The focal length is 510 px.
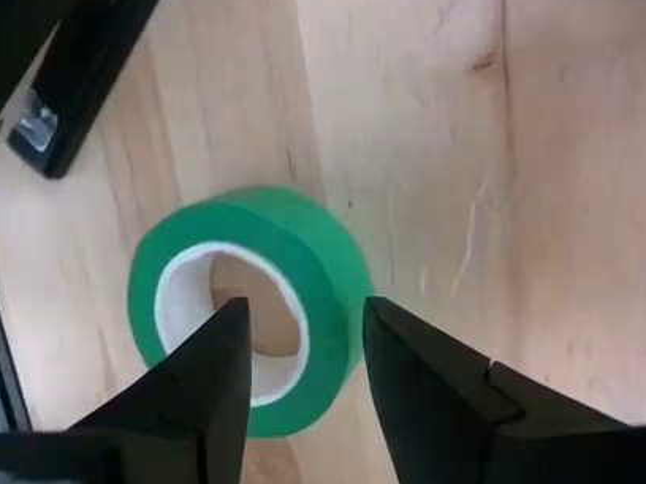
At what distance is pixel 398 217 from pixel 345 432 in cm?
7.4

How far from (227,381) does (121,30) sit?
0.383 feet

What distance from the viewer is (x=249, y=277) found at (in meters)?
0.161

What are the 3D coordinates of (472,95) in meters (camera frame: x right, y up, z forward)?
(0.035, 0.034, 0.124)

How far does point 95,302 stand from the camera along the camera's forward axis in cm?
17.9

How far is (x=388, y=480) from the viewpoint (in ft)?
0.544

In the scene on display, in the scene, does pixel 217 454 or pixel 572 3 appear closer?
pixel 217 454

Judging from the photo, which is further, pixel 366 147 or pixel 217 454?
pixel 366 147

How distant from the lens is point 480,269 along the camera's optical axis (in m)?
0.134

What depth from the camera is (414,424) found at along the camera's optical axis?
82mm

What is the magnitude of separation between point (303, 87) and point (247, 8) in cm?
2.6

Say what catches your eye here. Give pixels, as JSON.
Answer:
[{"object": "green ring-shaped tape roll", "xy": [323, 276]}]

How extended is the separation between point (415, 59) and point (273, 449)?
0.426ft

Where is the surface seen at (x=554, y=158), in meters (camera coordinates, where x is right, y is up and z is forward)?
(0.052, 0.019, 0.122)

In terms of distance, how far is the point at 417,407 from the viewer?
0.080 metres

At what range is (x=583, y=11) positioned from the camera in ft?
0.369

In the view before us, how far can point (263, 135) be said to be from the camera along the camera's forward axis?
14.3 centimetres

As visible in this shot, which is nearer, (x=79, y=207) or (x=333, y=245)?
(x=333, y=245)
